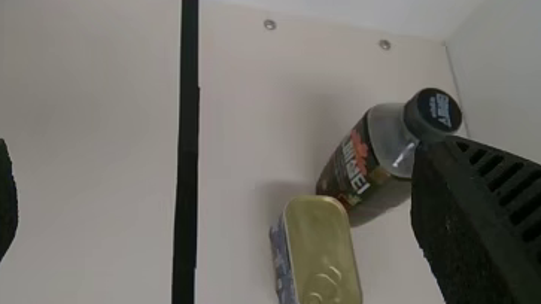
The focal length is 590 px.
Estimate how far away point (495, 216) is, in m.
0.087
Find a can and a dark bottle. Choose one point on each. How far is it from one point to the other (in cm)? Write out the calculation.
Can: pixel (312, 248), depth ~ 46.6 cm
Dark bottle: pixel (368, 169), depth ~ 45.1 cm
Difference across the image ~ 7.7 cm
Depth difference = 46.6 - 45.1 = 1.5 cm
Straight-line distance = sqrt(difference across the image**2 + depth difference**2) = sqrt(7.7**2 + 1.5**2) = 7.8 cm
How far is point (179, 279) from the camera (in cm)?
46.9
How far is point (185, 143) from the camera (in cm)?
53.4
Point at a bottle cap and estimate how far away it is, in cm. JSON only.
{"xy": [431, 114], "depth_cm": 41.7}
